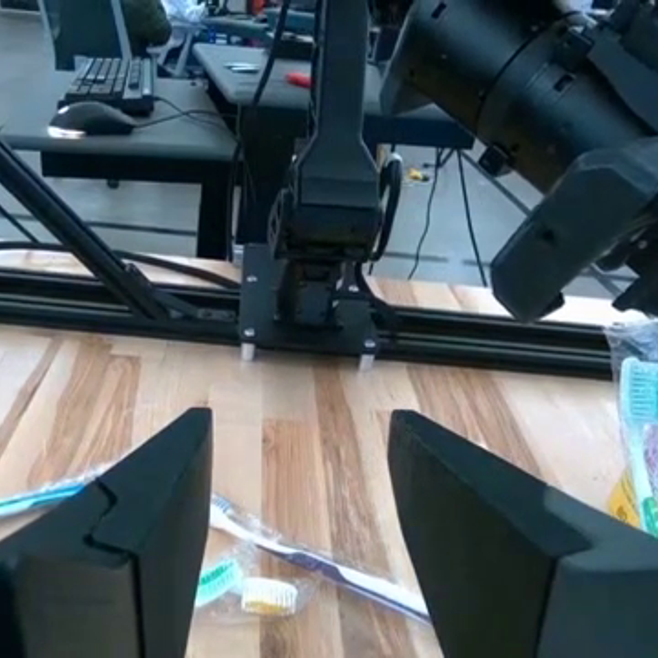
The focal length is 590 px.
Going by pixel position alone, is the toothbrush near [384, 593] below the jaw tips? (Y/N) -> Y.
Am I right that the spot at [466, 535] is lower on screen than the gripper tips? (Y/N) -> Y.
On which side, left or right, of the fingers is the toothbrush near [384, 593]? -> Right.
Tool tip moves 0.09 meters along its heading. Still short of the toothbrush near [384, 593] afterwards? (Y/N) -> Y.
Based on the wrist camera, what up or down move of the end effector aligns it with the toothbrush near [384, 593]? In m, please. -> Down 0.201 meters.
